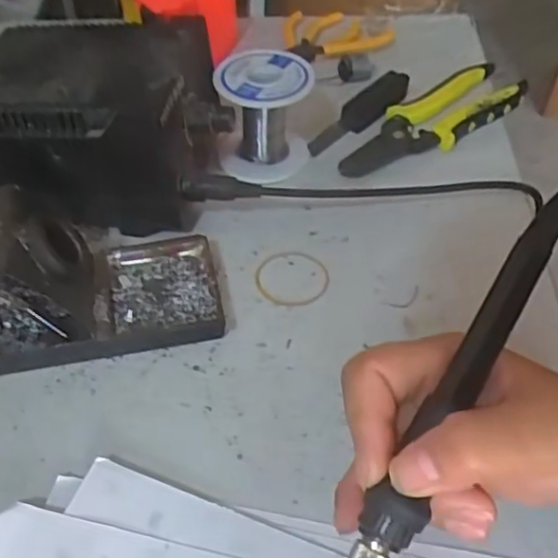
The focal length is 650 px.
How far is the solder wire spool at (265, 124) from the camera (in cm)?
44.3
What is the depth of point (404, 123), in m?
0.46
